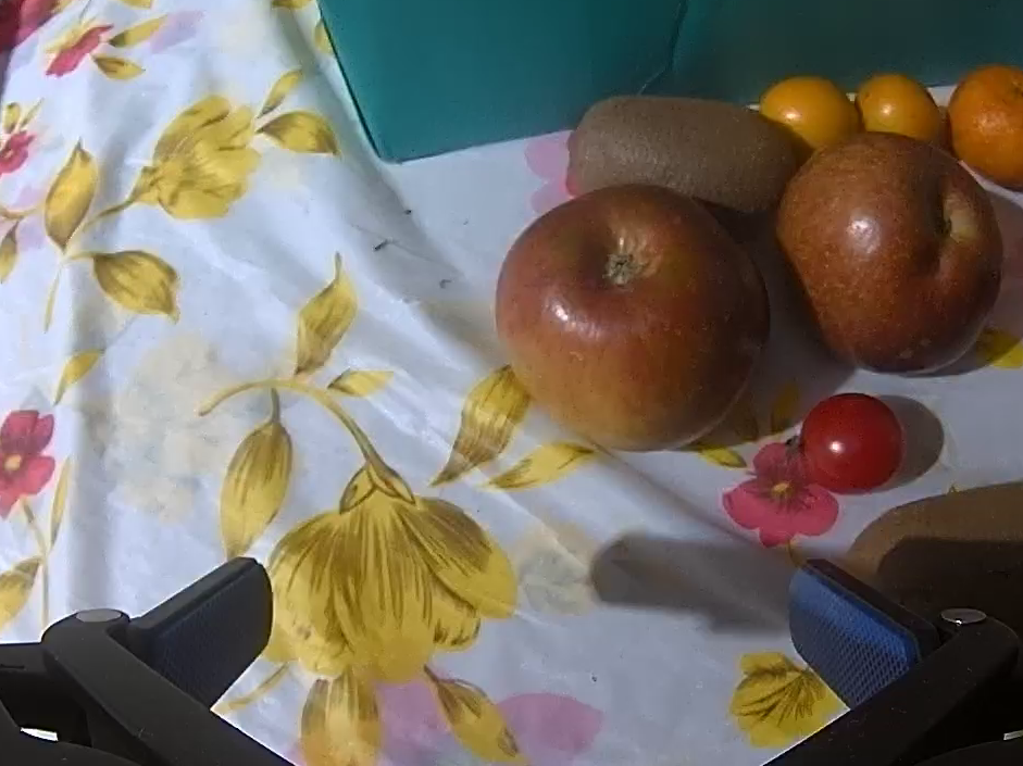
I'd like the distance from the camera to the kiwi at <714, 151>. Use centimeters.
22.3 cm
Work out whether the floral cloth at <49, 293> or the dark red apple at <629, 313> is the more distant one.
The floral cloth
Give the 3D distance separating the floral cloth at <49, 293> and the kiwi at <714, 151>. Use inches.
9.8 in
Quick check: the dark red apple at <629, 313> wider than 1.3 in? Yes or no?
Yes
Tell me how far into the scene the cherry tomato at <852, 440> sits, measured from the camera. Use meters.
0.199 m
